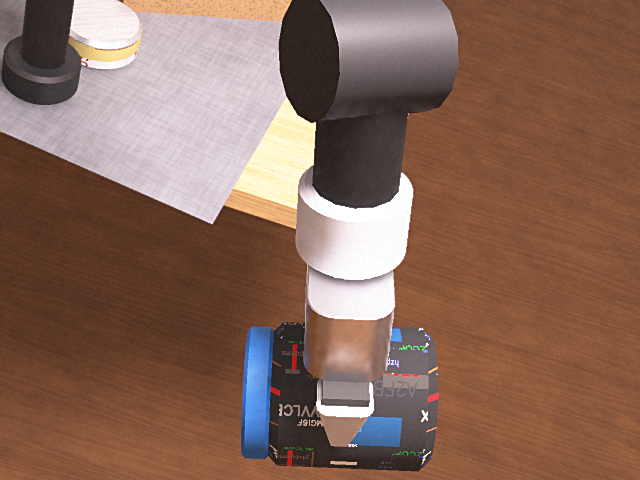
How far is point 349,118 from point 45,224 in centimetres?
141.3

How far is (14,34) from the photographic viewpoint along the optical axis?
1124 mm

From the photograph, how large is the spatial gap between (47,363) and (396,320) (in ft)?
1.96

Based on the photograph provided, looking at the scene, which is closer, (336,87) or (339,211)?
(336,87)

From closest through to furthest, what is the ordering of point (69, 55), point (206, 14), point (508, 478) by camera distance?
1. point (69, 55)
2. point (206, 14)
3. point (508, 478)

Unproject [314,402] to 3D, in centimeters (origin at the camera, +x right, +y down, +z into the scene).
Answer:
(-0.3, 8.6, 58.8)

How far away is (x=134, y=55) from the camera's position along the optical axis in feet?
3.73

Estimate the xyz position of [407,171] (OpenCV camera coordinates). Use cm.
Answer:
(17.2, -13.5, 217.7)

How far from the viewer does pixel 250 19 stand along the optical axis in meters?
1.25

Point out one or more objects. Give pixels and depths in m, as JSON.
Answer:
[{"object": "jar", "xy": [296, 419], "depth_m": 0.589}]

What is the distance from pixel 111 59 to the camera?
111.3cm

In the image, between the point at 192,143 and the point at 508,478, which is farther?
the point at 508,478

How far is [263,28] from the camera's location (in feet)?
4.10

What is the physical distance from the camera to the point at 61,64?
105.8cm

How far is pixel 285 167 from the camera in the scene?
43.44 inches

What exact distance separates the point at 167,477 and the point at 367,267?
111.4 cm

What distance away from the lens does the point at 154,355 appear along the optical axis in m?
1.71

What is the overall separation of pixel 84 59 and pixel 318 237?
64.9cm
